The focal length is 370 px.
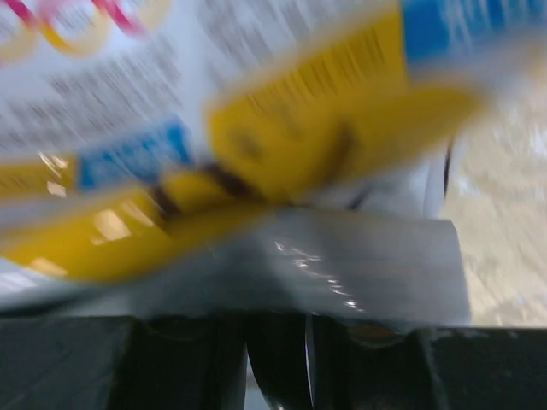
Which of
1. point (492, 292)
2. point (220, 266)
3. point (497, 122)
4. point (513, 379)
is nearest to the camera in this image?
point (513, 379)

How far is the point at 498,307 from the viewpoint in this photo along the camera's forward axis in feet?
0.98

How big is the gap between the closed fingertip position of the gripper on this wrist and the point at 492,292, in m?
0.23

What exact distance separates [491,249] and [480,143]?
0.09 metres

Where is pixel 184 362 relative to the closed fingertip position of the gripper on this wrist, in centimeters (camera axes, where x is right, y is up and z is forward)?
(-1.3, 0.7, -9.9)

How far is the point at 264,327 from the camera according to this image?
105mm

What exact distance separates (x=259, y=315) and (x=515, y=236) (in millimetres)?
233

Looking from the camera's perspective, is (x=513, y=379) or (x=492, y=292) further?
(x=492, y=292)

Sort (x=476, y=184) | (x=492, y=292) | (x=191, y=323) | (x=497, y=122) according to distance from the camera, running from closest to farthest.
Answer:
1. (x=191, y=323)
2. (x=497, y=122)
3. (x=476, y=184)
4. (x=492, y=292)

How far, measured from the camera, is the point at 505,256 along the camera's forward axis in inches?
10.66

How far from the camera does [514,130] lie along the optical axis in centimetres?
22.1

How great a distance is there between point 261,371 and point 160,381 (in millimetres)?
60

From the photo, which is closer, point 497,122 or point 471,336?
point 471,336

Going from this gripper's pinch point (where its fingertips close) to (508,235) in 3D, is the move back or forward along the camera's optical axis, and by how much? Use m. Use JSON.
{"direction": "forward", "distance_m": 0.113}

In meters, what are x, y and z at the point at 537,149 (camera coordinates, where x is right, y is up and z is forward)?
(0.161, 0.034, 0.222)

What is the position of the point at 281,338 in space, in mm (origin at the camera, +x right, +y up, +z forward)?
(2, -38, 104)

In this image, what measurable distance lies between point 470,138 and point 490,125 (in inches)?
0.55

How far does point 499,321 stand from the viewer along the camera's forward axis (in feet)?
1.00

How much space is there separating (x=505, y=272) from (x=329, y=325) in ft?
0.85

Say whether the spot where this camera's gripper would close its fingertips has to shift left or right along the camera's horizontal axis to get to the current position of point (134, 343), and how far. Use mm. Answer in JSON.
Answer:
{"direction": "left", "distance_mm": 16}

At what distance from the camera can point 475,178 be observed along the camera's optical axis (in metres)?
0.25

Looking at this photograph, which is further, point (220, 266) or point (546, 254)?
point (546, 254)

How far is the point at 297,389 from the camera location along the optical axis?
0.10 meters

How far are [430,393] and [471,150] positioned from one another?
243 mm

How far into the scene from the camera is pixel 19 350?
33 millimetres

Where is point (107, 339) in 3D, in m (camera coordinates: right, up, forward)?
(-0.016, -0.013, 0.035)

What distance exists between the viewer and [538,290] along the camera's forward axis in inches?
10.79
